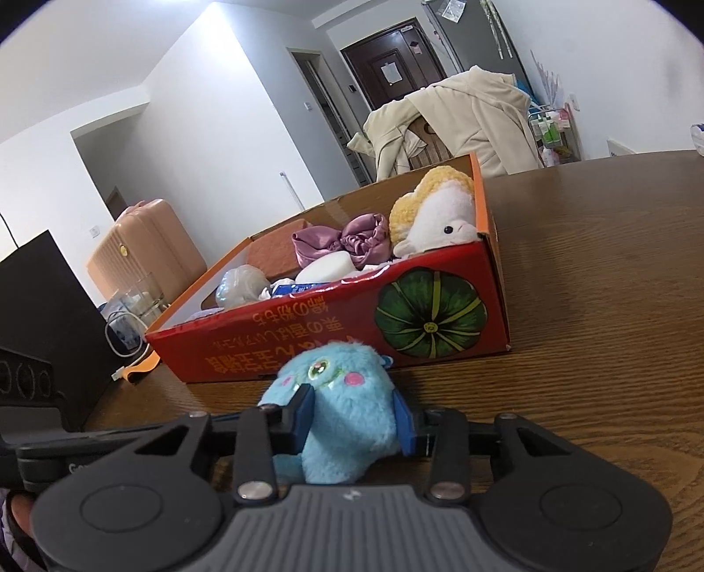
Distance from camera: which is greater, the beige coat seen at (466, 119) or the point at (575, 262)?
beige coat seen at (466, 119)
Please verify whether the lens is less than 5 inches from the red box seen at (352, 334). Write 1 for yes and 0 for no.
0
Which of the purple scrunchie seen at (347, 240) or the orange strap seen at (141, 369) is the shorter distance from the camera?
purple scrunchie
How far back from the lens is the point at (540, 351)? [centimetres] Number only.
16
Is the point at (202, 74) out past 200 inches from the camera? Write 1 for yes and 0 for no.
0
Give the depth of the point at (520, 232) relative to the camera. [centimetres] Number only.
26
